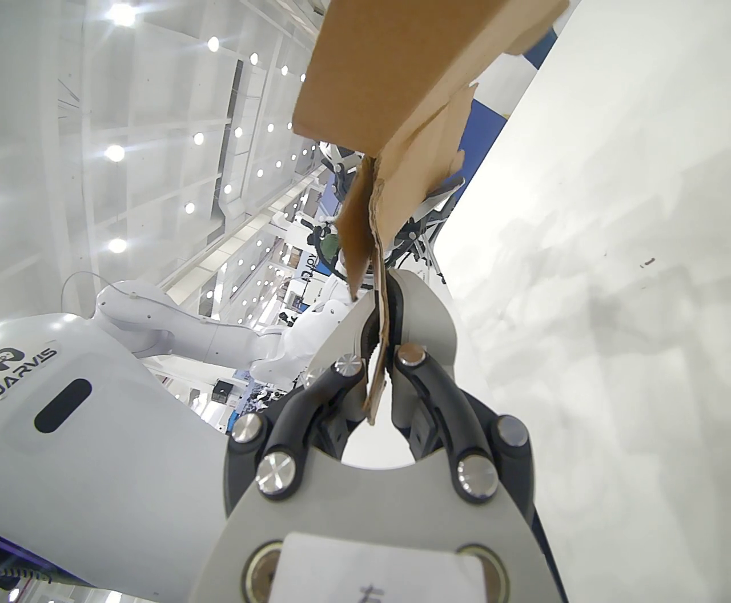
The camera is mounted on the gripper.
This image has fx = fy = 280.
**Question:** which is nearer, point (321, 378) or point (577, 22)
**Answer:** Should be point (321, 378).

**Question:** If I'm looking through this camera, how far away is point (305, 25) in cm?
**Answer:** Roughly 521.1 centimetres.

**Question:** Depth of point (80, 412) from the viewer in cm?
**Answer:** Close to 27.8 centimetres.

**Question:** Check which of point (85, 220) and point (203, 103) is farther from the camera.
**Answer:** Point (203, 103) is further away.

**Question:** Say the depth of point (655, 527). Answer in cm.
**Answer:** It's about 15.5 centimetres away.

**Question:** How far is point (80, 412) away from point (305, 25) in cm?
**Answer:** Roughly 740.5 centimetres in a straight line.

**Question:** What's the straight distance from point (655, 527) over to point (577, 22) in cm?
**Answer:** 75.7 centimetres

